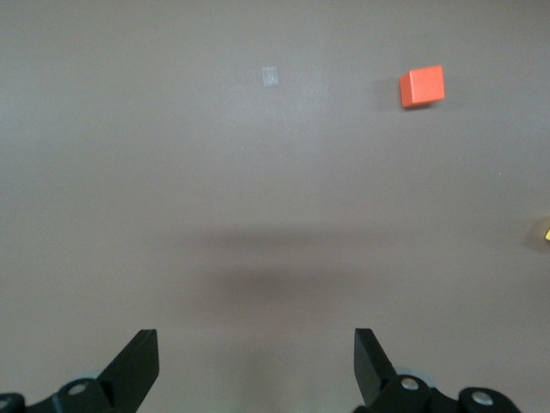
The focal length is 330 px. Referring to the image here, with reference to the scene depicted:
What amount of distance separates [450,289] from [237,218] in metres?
0.409

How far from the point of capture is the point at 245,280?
611 mm

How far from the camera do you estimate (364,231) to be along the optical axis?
591 mm

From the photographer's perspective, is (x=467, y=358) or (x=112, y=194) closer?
(x=112, y=194)

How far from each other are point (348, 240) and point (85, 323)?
0.522m

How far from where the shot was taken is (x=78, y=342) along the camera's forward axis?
0.640 metres

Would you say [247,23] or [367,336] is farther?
[247,23]

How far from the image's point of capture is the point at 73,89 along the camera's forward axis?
562 mm

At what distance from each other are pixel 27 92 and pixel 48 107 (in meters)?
0.043

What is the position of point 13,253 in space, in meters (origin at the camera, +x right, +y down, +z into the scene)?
(-0.491, 0.080, 0.613)

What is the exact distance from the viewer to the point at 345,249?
59.8cm

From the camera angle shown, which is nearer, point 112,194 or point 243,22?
point 243,22

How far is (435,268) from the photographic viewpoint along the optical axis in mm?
600

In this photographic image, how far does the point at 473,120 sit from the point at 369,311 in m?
0.377

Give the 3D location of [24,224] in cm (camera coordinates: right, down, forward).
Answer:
(-46.3, 2.5, 60.3)

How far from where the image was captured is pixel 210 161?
0.577 m

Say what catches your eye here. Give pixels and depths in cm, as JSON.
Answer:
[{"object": "table", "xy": [257, 361], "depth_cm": 63.9}]

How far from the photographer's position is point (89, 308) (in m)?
0.628
